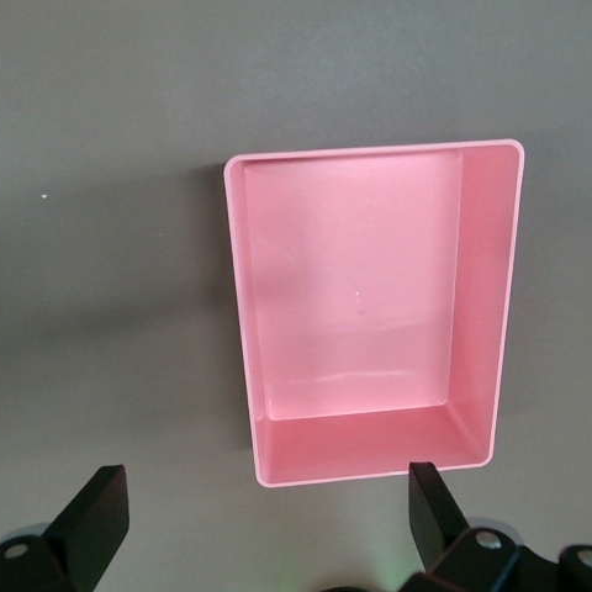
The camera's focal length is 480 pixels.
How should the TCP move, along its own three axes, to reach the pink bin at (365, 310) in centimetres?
Right 8.6 cm / up 0.4 cm / forward 36.4 cm.
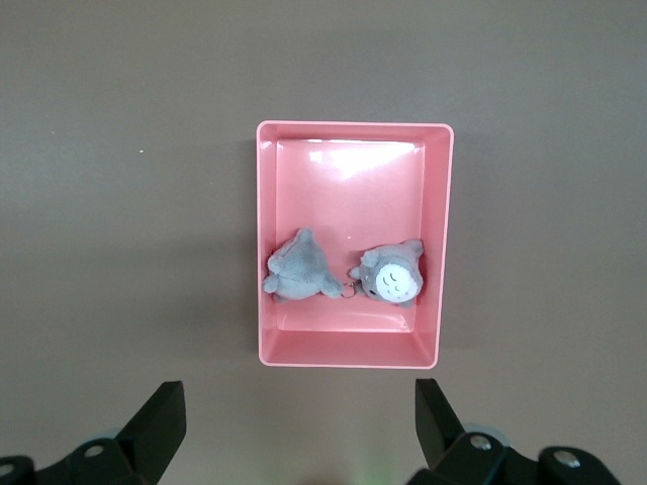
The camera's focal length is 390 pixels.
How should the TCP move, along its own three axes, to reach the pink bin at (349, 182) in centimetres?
Right 4.9 cm / up 10.2 cm / forward 43.3 cm.
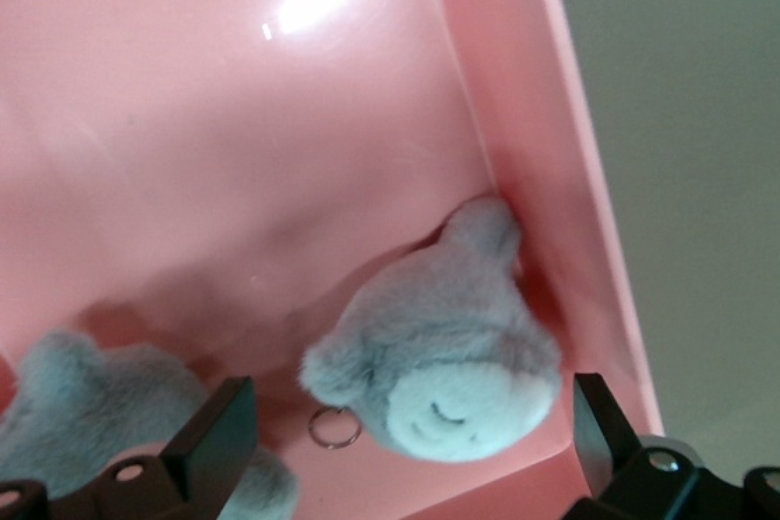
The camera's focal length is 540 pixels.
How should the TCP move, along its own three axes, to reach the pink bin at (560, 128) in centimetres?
Right 4.5 cm / up 7.7 cm / forward 1.2 cm.
